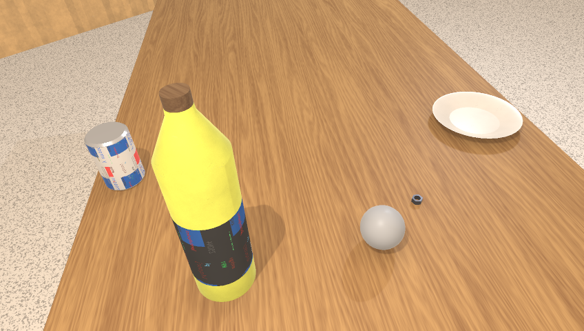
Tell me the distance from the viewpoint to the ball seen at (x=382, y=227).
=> 55.9 cm.
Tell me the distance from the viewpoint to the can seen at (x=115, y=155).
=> 67.9 cm.
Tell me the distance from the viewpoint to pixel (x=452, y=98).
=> 88.2 cm.
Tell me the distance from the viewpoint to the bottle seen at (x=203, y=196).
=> 41.4 cm.
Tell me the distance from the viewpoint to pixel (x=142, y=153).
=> 81.5 cm.
